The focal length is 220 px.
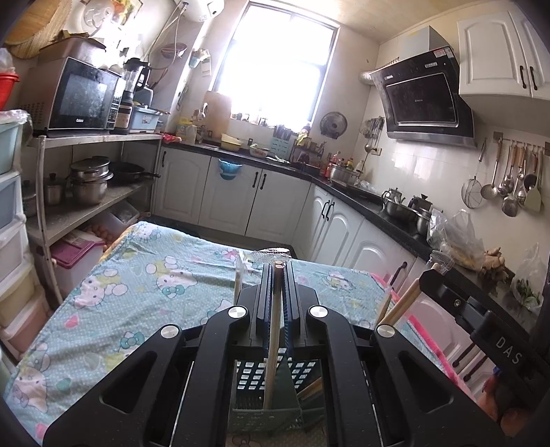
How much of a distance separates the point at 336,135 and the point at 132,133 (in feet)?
6.244

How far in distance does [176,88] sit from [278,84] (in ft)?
3.486

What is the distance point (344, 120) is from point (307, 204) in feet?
3.633

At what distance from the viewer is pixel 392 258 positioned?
719 millimetres

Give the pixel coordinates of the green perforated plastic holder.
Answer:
[278, 418]

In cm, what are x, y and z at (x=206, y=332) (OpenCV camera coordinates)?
(-2.4, 3.9, 6.7)

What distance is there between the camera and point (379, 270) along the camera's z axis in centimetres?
77.5

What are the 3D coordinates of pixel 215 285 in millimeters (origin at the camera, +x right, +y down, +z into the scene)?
(-123, 129, 420)

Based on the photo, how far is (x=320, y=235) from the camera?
1.387 metres

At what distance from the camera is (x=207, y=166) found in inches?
60.73

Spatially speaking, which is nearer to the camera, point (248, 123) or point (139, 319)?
point (139, 319)

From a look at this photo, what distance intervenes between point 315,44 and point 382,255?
7.938ft

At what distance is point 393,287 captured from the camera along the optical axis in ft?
2.206

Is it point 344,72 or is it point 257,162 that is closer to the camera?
point 257,162

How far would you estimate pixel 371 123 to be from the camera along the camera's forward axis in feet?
6.210

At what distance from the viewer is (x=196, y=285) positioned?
0.401m

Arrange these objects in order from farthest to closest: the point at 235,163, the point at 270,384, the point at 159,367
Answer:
1. the point at 235,163
2. the point at 270,384
3. the point at 159,367

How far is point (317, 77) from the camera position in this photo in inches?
77.46
